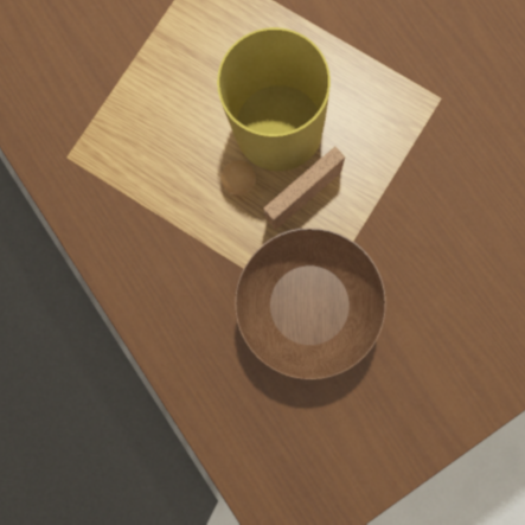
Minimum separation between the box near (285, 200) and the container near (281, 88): 1.9cm
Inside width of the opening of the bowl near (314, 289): 15.3cm
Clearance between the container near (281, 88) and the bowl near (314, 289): 8.0cm
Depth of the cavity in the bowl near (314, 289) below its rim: 7.3cm
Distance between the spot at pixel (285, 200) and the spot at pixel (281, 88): 16.2cm
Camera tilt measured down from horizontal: 83 degrees
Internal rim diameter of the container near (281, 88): 10.5cm
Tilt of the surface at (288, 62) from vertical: 1 degree
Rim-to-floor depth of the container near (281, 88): 14.2cm
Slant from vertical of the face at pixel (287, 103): 90 degrees
